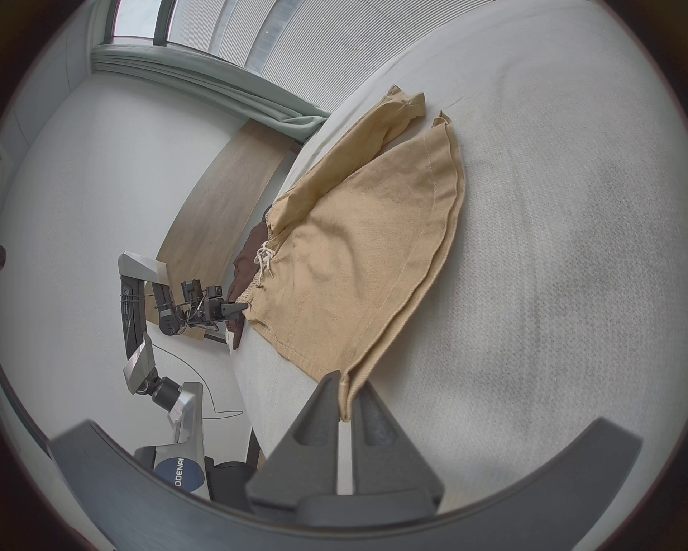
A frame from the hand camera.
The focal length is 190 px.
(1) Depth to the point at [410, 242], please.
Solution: 12.6 centimeters.
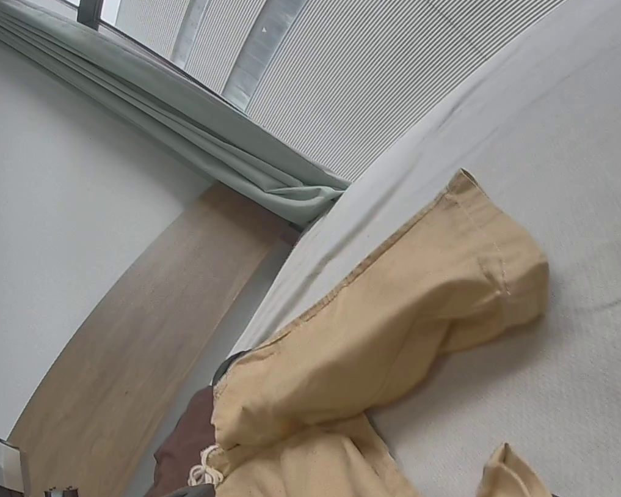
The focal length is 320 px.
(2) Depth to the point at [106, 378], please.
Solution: 86.2 centimeters.
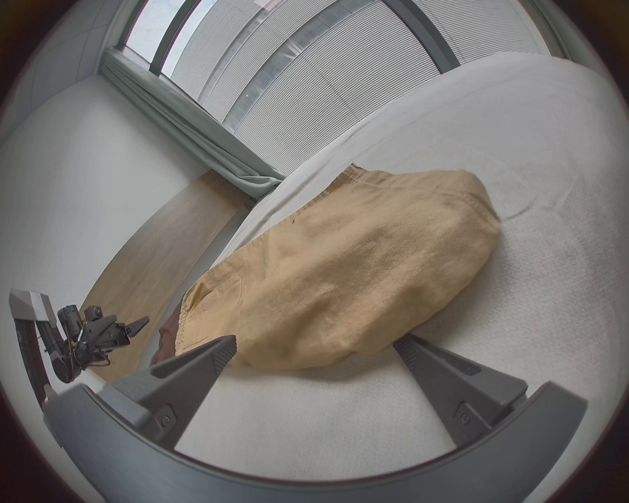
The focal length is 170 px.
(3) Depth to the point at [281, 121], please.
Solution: 92.4 centimeters.
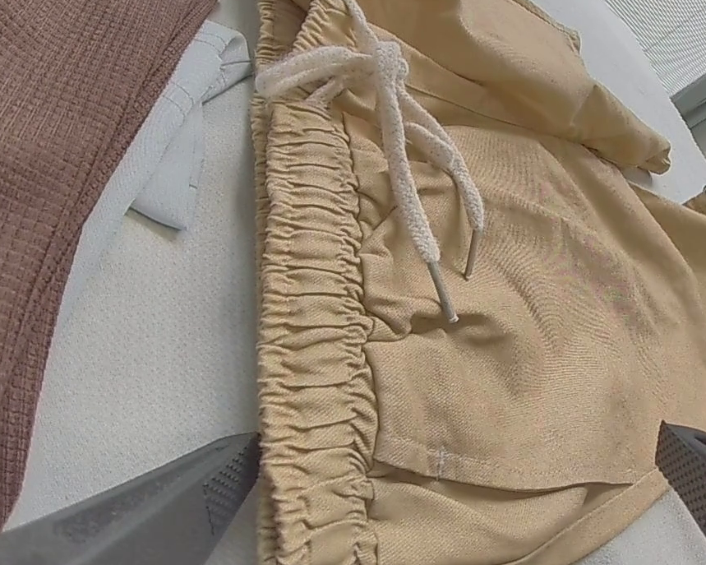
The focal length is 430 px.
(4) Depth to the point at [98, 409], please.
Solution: 9.6 centimeters.
